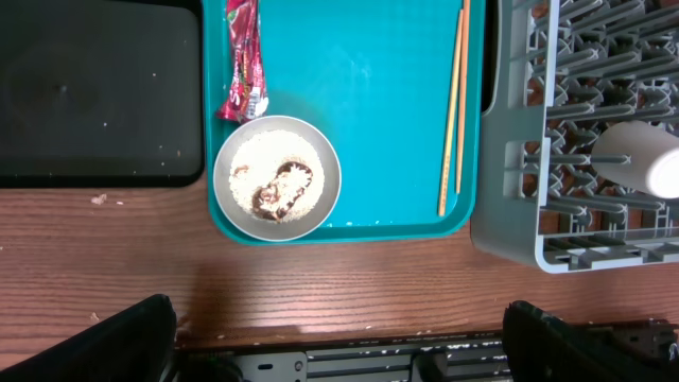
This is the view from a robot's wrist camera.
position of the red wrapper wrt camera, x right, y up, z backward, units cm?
-8.7, 8.1, -31.9

